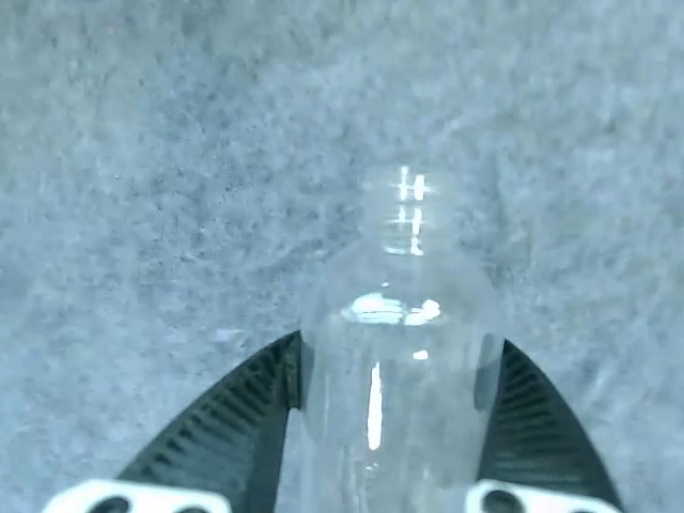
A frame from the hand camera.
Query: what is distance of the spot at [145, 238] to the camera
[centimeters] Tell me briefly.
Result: The camera is separated from the spot at [145, 238] by 18.3 cm.
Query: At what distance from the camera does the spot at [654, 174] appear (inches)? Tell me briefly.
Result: The spot at [654, 174] lies at roughly 4.8 in from the camera.
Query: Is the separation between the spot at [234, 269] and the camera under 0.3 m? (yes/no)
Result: yes
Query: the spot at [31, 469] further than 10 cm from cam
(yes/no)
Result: yes
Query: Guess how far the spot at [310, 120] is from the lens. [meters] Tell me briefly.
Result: The spot at [310, 120] lies at roughly 0.154 m from the camera.
